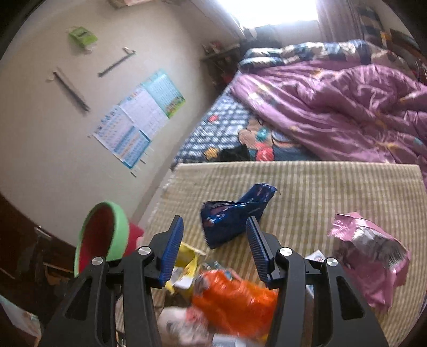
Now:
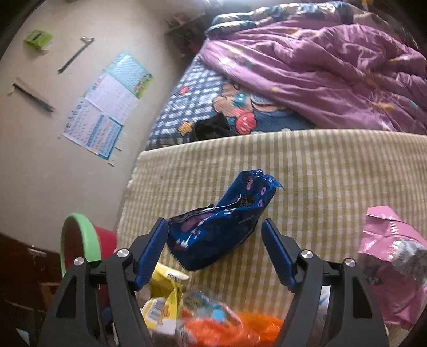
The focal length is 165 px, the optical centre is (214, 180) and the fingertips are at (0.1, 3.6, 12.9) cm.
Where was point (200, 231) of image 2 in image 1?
[224, 214]
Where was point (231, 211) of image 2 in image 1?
[245, 204]
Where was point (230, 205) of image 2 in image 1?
[245, 201]
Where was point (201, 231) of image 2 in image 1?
[225, 214]
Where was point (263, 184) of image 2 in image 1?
[268, 191]
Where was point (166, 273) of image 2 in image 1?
[190, 246]
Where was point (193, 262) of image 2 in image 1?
[213, 239]
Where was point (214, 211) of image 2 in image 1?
[234, 204]
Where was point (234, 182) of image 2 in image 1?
[249, 191]
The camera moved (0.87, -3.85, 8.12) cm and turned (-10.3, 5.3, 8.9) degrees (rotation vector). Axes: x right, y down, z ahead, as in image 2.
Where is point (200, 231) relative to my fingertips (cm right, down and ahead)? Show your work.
Match in image 1: (224, 214)
Lens distortion: small
Without the rotation = (224, 214) rotated by (10.3, -5.3, -8.9) degrees = (211, 183)
Disparity in y = 183 - 231 = -48 px
Pixels from centre = 183 - 180 = 3 px
Depth = (focal length * move down - pixels from centre * move ahead) / disparity = (165 * (-3.85) - 3 * 8.12) / (-48) = (-635.25 - 24.36) / (-48) = -659.61 / (-48) = 13.7 cm
Right of the camera ≈ -1.2 cm
Down from the camera ≈ 4.4 cm
Offset = (right, down, depth) - fingertips = (-1.2, 4.4, 13.7) - (0.1, 3.6, 12.9) = (-1.3, 0.8, 0.8) cm
If I closed now, would that point be between the fingertips? maybe
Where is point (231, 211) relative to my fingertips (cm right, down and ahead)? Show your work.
Match in image 1: (245, 204)
Lens distortion: small
Without the rotation = (245, 204) rotated by (10.3, -5.3, -8.9) degrees = (230, 170)
Disparity in y = 170 - 211 = -41 px
Pixels from centre = 170 - 180 = -10 px
Depth = (focal length * move down - pixels from centre * move ahead) / disparity = (165 * (-3.85) - (-10) * 8.12) / (-41) = (-635.25 - (-81.2)) / (-41) = -554.05 / (-41) = 13.5 cm
Right of the camera = (x - centre x) * depth / focal length = (231 - 214) * 13.5 / 165 = 1.4 cm
Down from the camera = (y - centre y) * depth / focal length = (211 - 180) * 13.5 / 165 = 2.5 cm
Offset = (right, down, depth) - fingertips = (1.4, 2.5, 13.5) - (0.1, 3.6, 12.9) = (1.3, -1.1, 0.6) cm
If I closed now, would that point be between the fingertips? maybe
